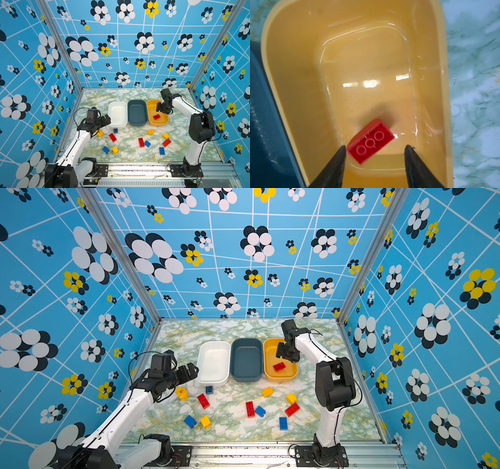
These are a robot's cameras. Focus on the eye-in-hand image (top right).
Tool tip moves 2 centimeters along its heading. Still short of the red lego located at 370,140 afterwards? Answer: yes
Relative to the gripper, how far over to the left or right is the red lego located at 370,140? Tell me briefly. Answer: Around 0.3 centimeters to the left.
